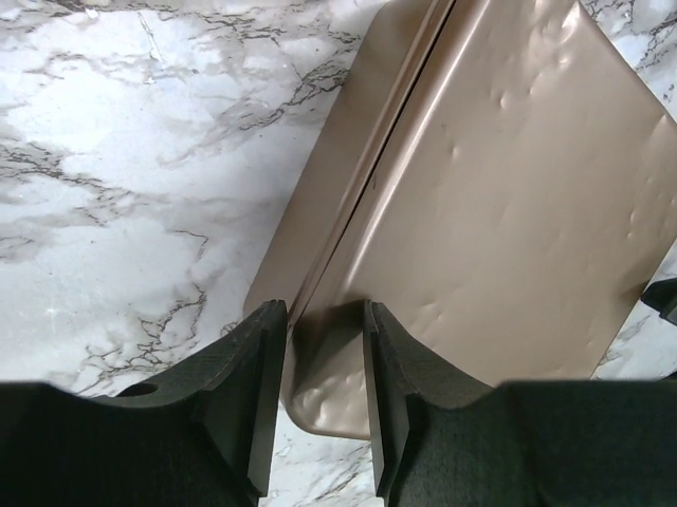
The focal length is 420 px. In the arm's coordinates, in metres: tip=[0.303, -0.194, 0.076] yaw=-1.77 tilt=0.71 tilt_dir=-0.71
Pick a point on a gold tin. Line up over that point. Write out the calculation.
Gold tin: at (497, 190)
Spot straight below the gripper: (323, 311)
Gap right in the image ≈ 0.068 m
Gap up in the image ≈ 0.040 m
Image right, in the arm's axes = (cos(yaw), sin(yaw)) = (cos(-1.77), sin(-1.77)) = (-0.198, -0.980)
Image up, in the arm's axes = (-sin(yaw), cos(yaw)) = (0.980, -0.198)
Move = gap right · image right + gap up · image up = 0.068 · (-0.198, -0.980) + 0.040 · (0.980, -0.198) = (0.026, -0.075) m
New position = tip + move = (0.303, -0.194) + (0.026, -0.075) = (0.329, -0.269) m
Length of the move = √(0.026² + (-0.075)²) = 0.079 m
Already lined up (within 0.02 m)? 0.079 ≥ 0.02, so no
